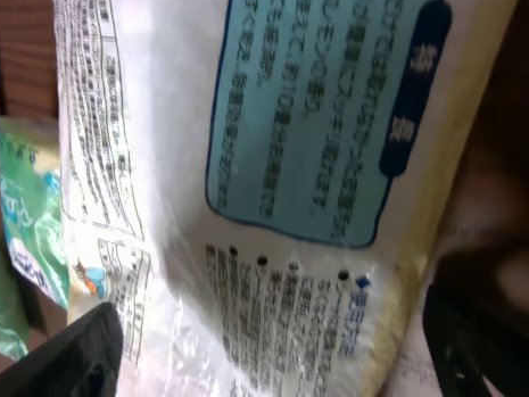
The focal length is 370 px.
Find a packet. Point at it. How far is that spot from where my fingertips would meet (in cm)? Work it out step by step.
Where the fingertips would meet: at (260, 326), depth: about 9.5 cm
Packet: at (29, 158), depth: about 13.8 cm
Ahead = object depth - fingertip depth = 13.8 - 9.5 = 4.3 cm
Right of the fingertips: about -8.8 cm
Down from the fingertips: about -4.7 cm
Total distance = sqrt(ahead^2 + right^2 + down^2) = sqrt(4.3^2 + (-8.8)^2 + (-4.7)^2) = 10.9 cm
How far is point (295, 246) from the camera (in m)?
0.07
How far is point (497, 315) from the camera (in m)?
0.09
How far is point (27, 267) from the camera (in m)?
0.16
